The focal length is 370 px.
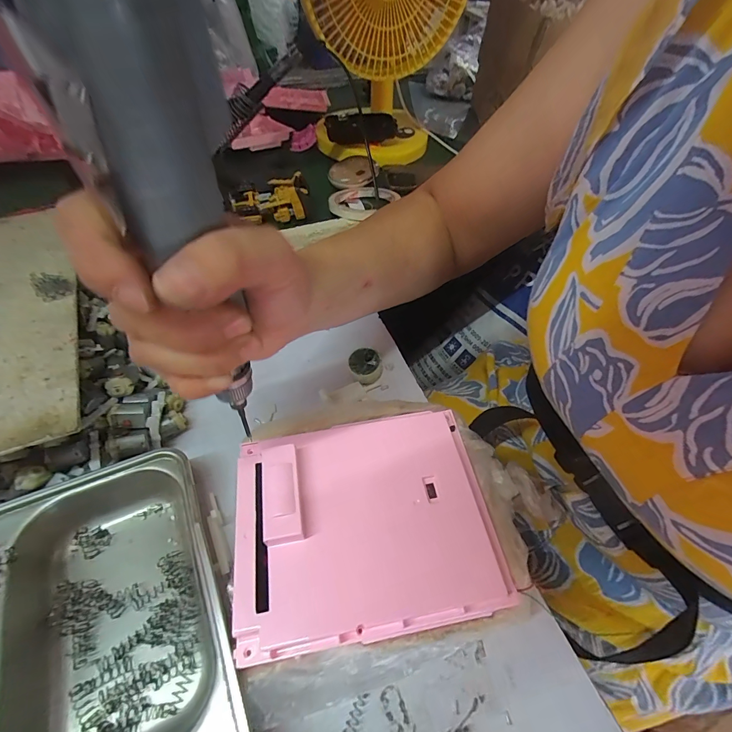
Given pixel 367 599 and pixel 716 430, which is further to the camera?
pixel 367 599

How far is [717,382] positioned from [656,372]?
24 millimetres

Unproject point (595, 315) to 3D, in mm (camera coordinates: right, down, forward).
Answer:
(128, -28, 206)

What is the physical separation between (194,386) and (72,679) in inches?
7.80

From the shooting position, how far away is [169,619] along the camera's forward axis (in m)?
0.234

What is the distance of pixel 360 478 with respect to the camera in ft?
0.785

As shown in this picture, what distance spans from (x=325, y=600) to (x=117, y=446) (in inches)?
7.52

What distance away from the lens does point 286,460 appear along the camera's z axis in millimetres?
235

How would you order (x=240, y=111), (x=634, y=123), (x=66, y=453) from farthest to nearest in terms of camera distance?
(x=240, y=111)
(x=66, y=453)
(x=634, y=123)

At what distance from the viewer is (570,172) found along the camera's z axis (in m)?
0.234

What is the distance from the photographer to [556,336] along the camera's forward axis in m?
0.229

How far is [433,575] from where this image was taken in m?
0.212

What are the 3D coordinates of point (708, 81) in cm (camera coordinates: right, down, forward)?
(15.0, -12.4, 16.1)

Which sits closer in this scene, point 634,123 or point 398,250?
point 634,123

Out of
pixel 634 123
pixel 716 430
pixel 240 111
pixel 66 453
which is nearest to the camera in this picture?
pixel 716 430

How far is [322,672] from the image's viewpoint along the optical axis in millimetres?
204

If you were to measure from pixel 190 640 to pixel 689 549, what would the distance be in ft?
0.942

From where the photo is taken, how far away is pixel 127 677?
21.4 cm

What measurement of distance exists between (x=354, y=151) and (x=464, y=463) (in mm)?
544

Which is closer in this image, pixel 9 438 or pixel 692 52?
pixel 692 52

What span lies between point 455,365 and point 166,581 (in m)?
0.761

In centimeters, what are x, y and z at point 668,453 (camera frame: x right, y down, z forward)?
(14.9, 4.3, 18.1)

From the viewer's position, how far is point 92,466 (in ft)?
0.878
